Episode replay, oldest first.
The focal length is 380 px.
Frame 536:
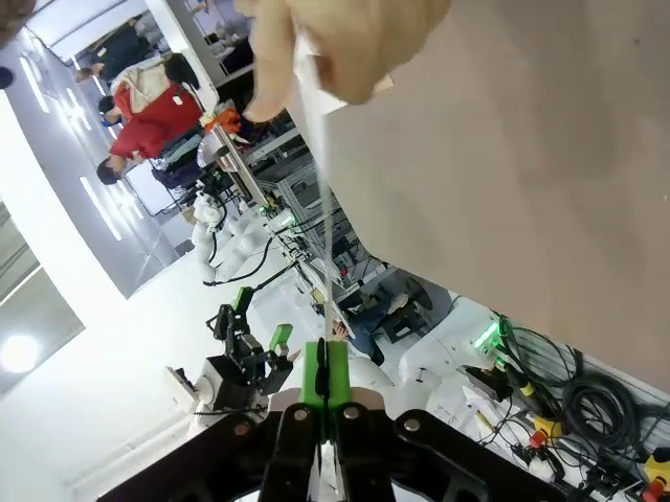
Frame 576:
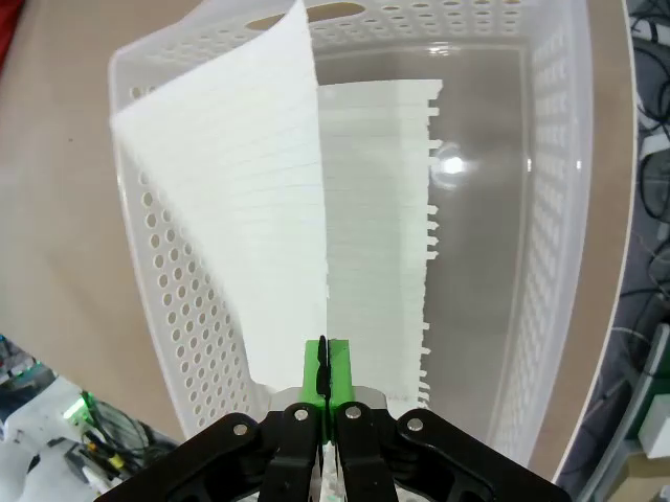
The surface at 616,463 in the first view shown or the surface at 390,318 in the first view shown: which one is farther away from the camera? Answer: the surface at 390,318 in the first view shown
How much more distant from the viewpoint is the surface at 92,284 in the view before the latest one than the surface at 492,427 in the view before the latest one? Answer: around 7.1 feet
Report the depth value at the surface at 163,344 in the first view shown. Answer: around 11.0 feet
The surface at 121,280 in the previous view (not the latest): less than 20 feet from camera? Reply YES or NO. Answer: YES
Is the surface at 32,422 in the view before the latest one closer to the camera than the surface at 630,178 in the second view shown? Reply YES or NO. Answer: NO
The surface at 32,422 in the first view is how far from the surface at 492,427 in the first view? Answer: around 14.1 feet
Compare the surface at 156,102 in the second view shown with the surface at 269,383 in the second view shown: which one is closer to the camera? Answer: the surface at 156,102 in the second view shown
